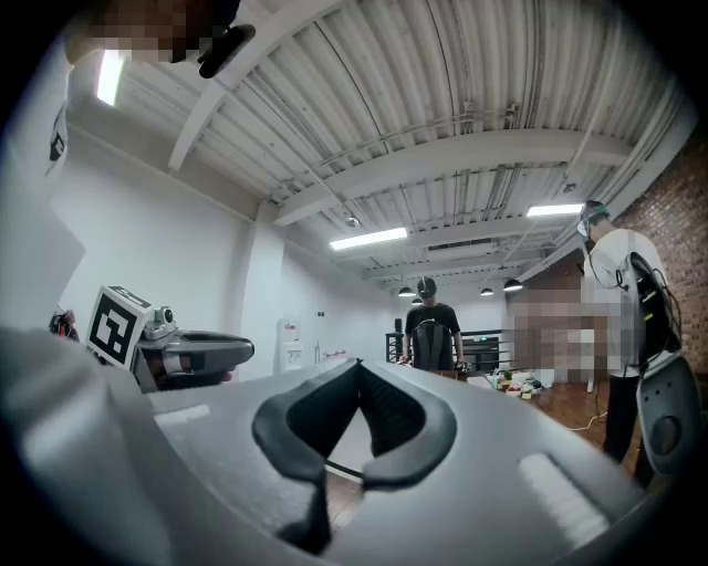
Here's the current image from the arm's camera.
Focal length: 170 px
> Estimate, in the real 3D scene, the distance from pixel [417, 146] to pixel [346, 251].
2641 millimeters.
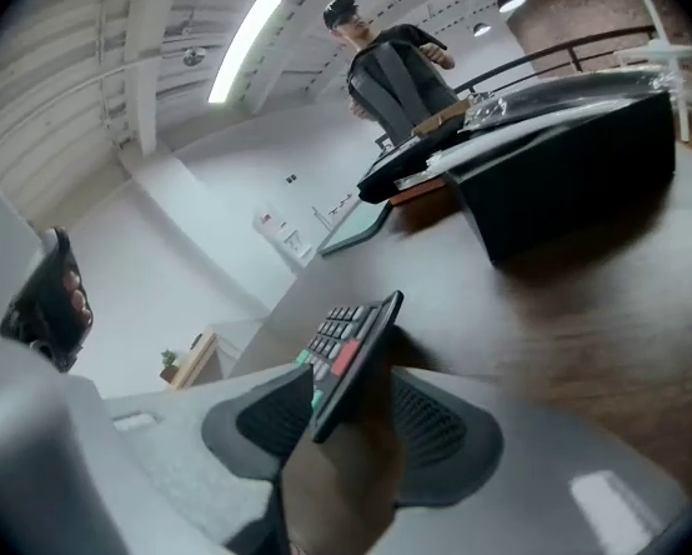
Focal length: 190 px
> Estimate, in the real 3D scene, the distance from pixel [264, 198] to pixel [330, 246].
2465 millimeters.
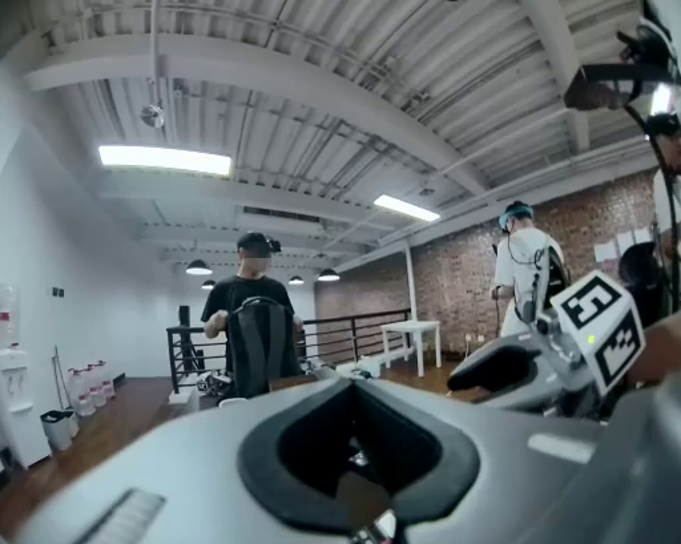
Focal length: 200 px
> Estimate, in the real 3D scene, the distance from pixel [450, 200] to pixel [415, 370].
3017 millimeters.
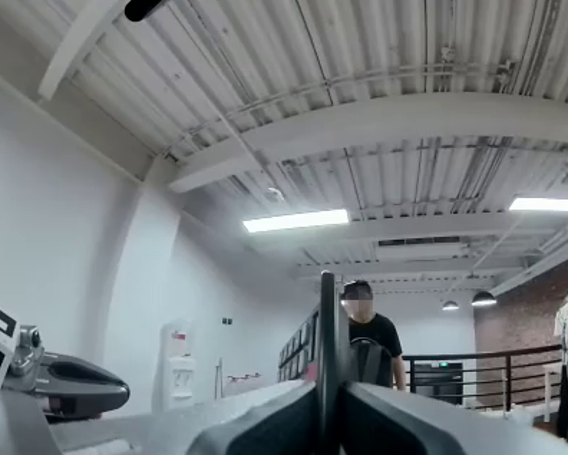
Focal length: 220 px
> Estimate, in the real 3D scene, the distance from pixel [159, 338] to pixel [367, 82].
3117 millimeters.
